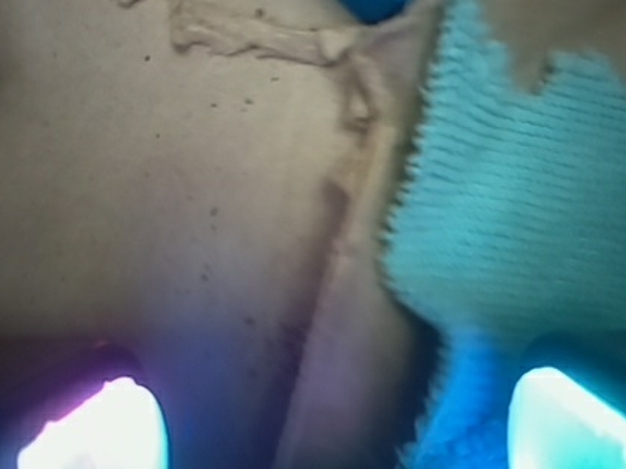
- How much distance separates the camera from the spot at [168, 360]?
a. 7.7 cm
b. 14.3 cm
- a
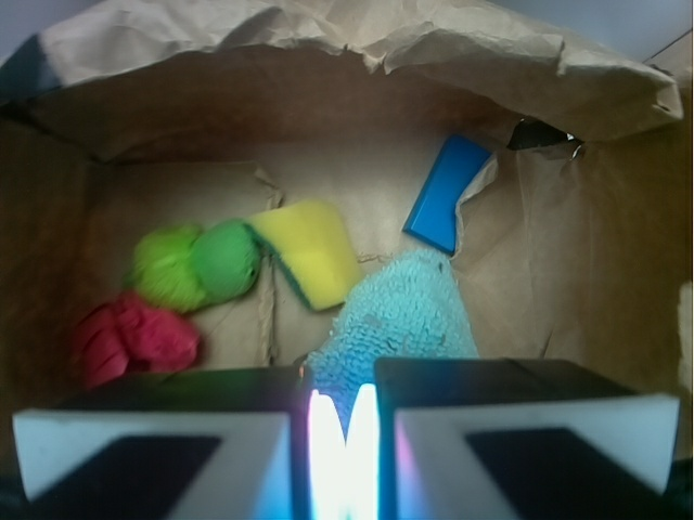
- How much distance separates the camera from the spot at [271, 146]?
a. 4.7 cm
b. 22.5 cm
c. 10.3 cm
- b
